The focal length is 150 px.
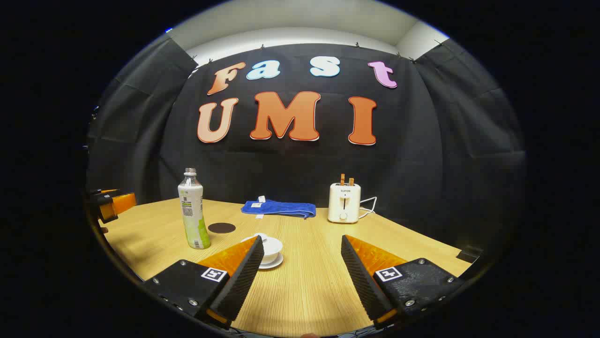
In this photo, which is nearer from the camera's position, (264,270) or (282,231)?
(264,270)

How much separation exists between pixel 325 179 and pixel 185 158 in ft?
2.931

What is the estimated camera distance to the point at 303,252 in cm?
33.3

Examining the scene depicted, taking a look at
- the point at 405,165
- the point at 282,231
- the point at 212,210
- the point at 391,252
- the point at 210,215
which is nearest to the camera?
the point at 391,252

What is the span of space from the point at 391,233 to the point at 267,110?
91.4cm

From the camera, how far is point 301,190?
83.3 cm

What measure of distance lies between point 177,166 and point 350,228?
1.053 meters

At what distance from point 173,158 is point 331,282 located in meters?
1.086

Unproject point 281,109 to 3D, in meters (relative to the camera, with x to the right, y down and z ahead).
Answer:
(-0.109, -0.413, 0.791)

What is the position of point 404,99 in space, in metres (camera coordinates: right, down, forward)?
(0.699, -0.563, 0.711)

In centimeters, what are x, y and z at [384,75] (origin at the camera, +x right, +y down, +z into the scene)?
(59.4, -78.1, 71.3)

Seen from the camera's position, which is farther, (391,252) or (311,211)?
(311,211)

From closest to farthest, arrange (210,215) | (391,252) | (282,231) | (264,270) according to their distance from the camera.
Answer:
(264,270)
(391,252)
(282,231)
(210,215)

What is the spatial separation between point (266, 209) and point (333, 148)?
19.71 inches

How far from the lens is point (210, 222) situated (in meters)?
0.471

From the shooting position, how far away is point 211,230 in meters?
0.402

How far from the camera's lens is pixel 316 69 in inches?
30.11

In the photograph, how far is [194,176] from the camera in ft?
0.908

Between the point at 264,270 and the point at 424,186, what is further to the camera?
the point at 424,186

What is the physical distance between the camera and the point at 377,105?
741 millimetres

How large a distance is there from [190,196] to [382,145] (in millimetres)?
904

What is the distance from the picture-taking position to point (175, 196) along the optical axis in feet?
2.399

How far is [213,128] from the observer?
0.803m
